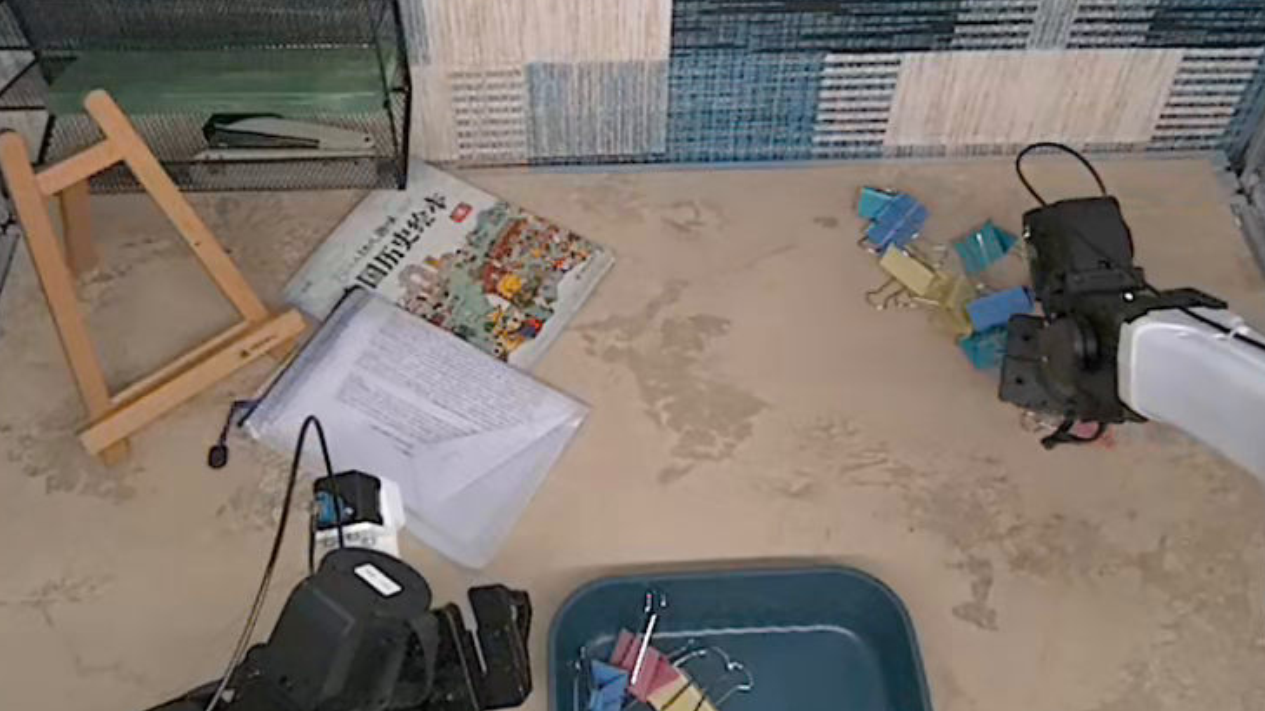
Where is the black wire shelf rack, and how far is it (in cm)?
(284, 35), 113.9 cm
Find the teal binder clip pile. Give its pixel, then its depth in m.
(987, 242), 1.106 m
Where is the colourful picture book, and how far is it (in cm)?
(506, 275), 113.9 cm
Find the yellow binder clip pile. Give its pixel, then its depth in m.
(907, 280), 1.133 m
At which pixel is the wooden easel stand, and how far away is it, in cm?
(264, 334), 105.0 cm
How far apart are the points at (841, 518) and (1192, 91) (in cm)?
54.8
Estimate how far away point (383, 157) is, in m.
1.080
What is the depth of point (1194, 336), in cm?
70.0
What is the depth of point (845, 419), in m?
1.057
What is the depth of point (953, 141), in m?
1.255
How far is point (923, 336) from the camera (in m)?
1.114
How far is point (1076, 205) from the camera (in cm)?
82.7
